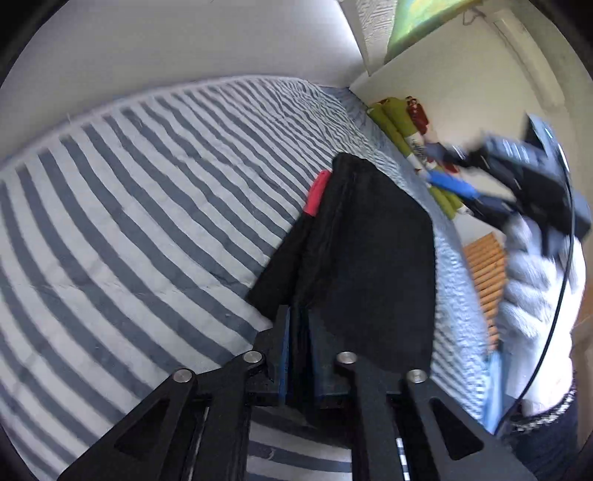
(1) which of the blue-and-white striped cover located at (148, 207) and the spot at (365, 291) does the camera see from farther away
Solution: spot at (365, 291)
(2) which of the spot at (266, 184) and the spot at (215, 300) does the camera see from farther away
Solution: spot at (266, 184)
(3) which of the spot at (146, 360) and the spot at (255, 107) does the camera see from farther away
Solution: spot at (255, 107)
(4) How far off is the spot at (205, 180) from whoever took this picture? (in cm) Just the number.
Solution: 18.3
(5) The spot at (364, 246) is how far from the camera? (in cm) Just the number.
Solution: 20.3
